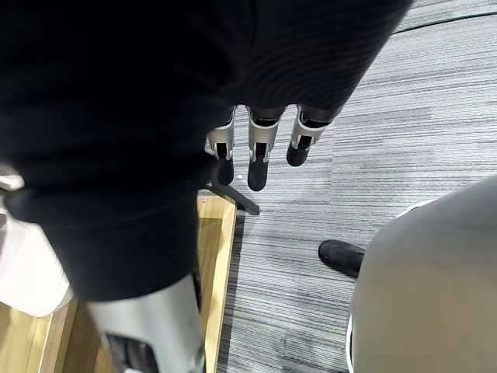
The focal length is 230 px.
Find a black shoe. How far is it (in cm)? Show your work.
Position in the image: (342, 257)
Edge pixels: (335, 270), (344, 242)
Apparent span = sqrt((344 - 335)^2 + (270 - 242)^2) = 29 px
Physical span: about 6.5 cm
Depth = focal length * physical span / apparent span = 230 * 6.5 / 29 = 51.6 cm
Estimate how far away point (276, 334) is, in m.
0.544
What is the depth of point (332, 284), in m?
0.523
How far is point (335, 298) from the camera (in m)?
0.514
